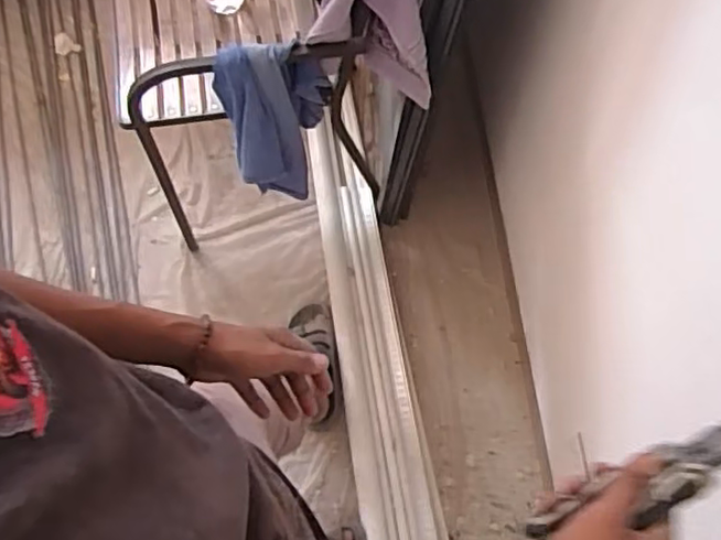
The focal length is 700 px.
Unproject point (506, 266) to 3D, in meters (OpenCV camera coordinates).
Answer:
(0.338, -0.010, 1.600)

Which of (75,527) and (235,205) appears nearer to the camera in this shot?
(75,527)

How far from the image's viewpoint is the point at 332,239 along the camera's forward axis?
168.0 cm

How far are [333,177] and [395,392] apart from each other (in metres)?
0.54

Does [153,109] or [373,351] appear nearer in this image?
[153,109]

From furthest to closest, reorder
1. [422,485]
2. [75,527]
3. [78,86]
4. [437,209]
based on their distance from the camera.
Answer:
[78,86]
[437,209]
[422,485]
[75,527]

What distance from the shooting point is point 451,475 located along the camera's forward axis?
148.7 cm

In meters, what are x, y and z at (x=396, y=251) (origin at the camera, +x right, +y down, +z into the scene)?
(0.090, -0.046, 1.709)

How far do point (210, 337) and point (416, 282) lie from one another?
1.12 metres

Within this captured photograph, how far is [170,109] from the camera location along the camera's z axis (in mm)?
1306

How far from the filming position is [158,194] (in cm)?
172.5

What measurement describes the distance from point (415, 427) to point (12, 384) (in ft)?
4.18

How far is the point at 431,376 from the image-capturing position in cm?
160.9

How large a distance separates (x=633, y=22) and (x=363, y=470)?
1010 mm

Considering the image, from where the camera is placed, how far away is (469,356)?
5.245ft

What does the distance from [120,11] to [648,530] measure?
1.38 meters

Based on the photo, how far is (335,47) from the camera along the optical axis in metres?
1.14

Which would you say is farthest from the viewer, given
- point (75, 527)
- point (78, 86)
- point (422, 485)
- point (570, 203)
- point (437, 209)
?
point (78, 86)

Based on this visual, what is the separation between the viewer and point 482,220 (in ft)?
5.26

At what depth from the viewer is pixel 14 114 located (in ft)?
6.04

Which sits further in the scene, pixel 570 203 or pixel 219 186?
pixel 219 186

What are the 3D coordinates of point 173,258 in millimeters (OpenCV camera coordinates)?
(-438, -30, 1686)

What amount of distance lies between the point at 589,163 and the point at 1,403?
3.471 ft
